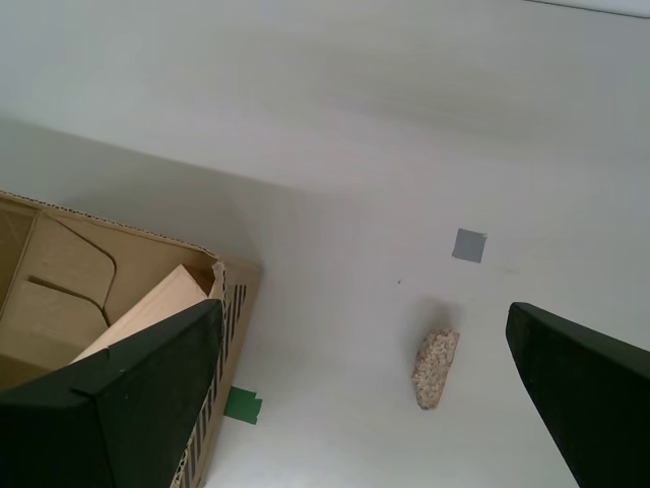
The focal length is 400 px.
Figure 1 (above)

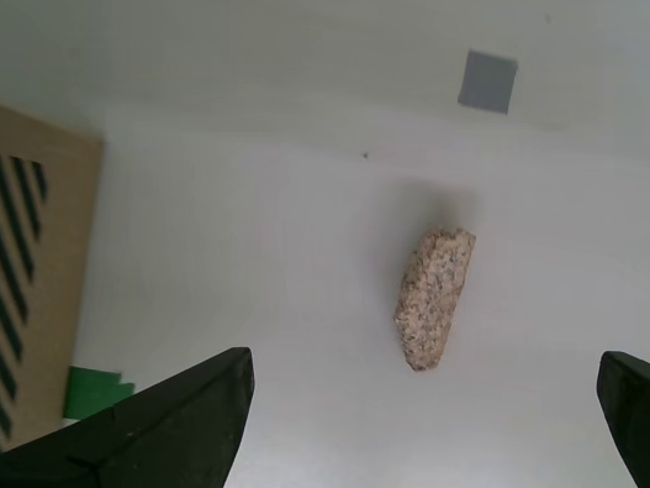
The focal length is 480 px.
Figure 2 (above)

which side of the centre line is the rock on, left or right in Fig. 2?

Right.

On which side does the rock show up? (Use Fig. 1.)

Right.

